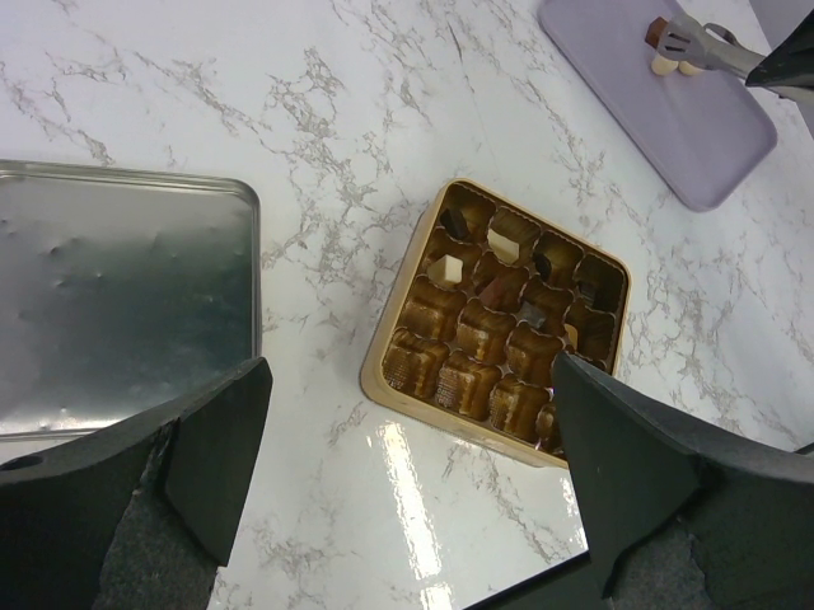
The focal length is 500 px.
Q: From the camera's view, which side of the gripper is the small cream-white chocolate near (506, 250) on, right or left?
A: right
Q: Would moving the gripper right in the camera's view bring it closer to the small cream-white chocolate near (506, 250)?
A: yes
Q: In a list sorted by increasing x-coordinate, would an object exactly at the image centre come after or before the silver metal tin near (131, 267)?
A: after
